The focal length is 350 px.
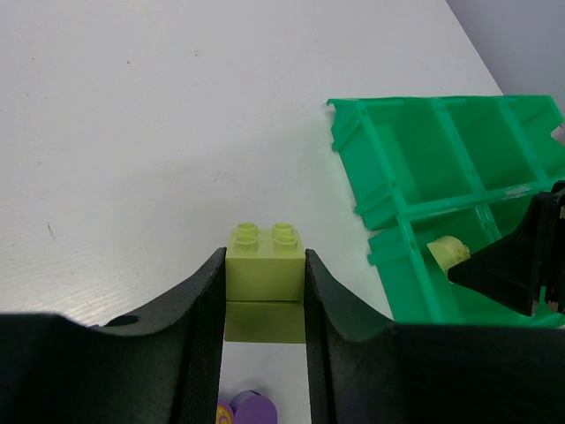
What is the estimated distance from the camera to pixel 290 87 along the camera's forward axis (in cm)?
45.7

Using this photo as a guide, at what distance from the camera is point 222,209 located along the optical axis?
1.221ft

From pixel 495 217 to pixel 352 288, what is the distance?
253 mm

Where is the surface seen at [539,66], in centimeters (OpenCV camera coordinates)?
(43.8, -25.0, 57.9)

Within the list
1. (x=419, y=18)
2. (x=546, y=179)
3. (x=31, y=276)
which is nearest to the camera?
(x=31, y=276)

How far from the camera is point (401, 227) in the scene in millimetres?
349

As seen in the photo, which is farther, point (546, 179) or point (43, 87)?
point (546, 179)

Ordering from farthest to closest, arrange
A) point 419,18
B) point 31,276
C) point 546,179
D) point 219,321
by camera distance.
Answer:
1. point 419,18
2. point 546,179
3. point 31,276
4. point 219,321

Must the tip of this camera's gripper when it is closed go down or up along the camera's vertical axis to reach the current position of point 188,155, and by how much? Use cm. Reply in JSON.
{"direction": "up", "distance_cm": 8.1}

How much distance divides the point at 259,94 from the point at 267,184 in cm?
12.2

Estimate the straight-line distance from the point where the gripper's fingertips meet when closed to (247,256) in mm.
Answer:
20

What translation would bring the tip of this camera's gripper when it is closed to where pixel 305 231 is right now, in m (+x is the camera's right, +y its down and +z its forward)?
(0.034, 0.003, 0.248)

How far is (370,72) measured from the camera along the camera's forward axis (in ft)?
1.699

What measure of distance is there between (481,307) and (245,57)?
1.391ft

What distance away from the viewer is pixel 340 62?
0.503m

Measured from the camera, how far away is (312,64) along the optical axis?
0.484 metres

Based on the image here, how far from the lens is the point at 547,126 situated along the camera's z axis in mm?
512

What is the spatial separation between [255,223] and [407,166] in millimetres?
234

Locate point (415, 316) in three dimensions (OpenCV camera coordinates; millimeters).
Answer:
(140, 107, 360)

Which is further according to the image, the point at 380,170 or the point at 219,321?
the point at 380,170

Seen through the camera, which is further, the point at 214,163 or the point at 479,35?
the point at 479,35

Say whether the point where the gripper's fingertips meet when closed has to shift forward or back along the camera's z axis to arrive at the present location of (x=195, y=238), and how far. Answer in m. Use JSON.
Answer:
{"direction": "forward", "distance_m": 0.203}

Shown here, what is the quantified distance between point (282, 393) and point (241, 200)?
201mm

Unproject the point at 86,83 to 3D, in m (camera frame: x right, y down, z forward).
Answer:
(-0.209, -0.140, 0.365)

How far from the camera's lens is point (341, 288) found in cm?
10.0

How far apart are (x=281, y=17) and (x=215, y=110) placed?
0.647 feet

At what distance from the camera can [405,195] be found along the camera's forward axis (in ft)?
1.502
